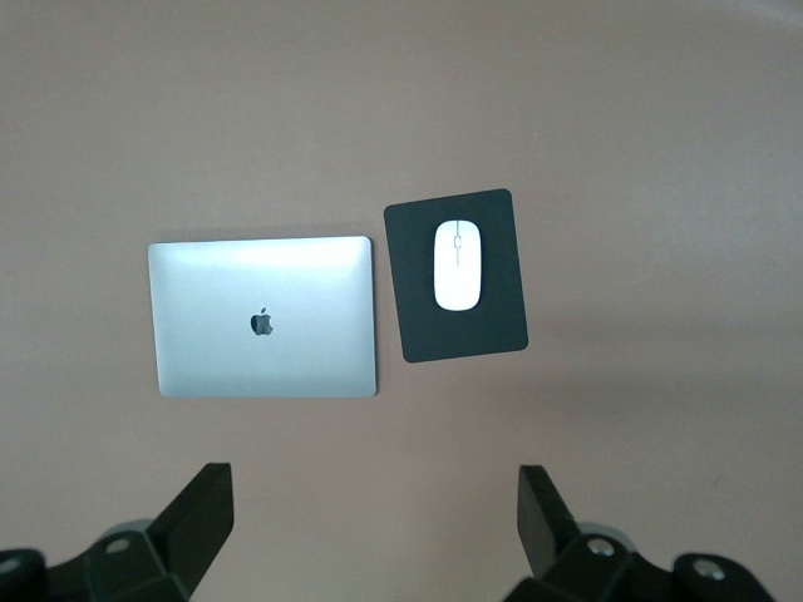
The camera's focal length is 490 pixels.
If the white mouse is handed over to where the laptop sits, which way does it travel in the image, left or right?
Left.
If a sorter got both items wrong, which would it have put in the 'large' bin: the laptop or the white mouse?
The white mouse.
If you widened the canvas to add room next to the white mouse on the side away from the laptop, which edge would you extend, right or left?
Right.
